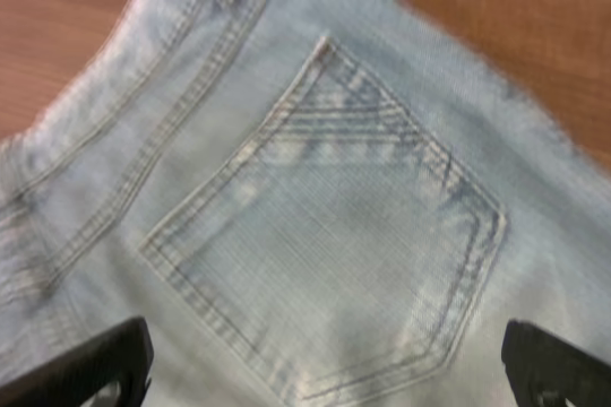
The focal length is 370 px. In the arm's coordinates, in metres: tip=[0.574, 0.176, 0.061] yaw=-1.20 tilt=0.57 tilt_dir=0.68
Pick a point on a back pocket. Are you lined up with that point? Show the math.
Back pocket: at (324, 249)
Where the gripper would land: (363, 300)
Error right in the picture ~ -0.017 m
Error up in the picture ~ 0.022 m
Picture right, in the arm's axes = (cos(yaw), sin(yaw)) = (cos(-1.20), sin(-1.20)) = (0.362, -0.932)
Picture up, in the arm's axes = (-sin(yaw), cos(yaw)) = (0.932, 0.362)
Move = error right * picture right + error up * picture up = -0.017 * (0.362, -0.932) + 0.022 * (0.932, 0.362) = (0.014, 0.024) m
Goal = tip + move = (0.574, 0.176) + (0.014, 0.024) = (0.588, 0.200) m
Distance to move = sqrt(0.014**2 + 0.024**2) = 0.028 m
Lined up (within 0.02 m)? 0.028 >= 0.02, so no
